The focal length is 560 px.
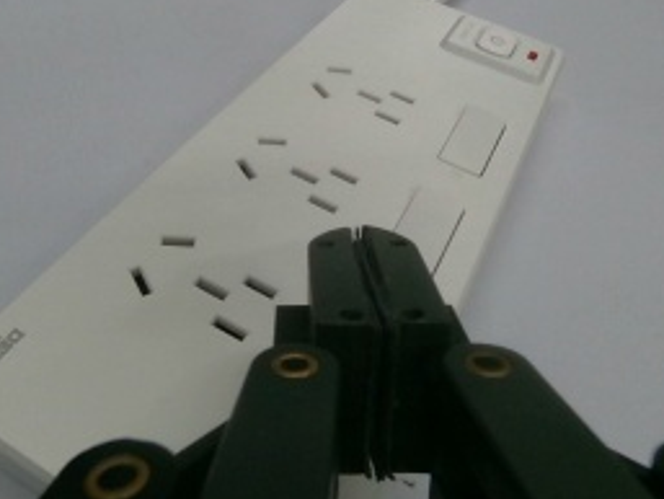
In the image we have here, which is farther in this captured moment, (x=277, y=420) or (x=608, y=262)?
(x=608, y=262)

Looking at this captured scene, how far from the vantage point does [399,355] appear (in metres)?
0.078

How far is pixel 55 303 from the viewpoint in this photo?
0.118 meters

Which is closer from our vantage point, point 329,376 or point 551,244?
point 329,376

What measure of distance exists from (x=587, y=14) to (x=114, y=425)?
30.3 cm

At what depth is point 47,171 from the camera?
0.567ft

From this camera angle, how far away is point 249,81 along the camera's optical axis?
0.712ft

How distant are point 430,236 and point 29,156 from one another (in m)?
0.129

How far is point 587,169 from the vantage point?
0.707 ft

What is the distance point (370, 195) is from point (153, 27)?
14.0 cm

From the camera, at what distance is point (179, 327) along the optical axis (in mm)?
120

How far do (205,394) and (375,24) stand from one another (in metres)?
0.157

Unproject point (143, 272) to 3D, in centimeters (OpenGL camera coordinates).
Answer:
(-4.4, -0.5, -12.8)

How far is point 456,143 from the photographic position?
0.173 metres

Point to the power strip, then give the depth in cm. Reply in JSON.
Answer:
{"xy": [269, 192], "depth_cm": 14.9}

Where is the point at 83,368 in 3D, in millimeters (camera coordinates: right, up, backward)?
(-50, -24, -111)

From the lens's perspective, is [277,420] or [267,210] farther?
[267,210]

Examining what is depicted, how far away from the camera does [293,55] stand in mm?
191
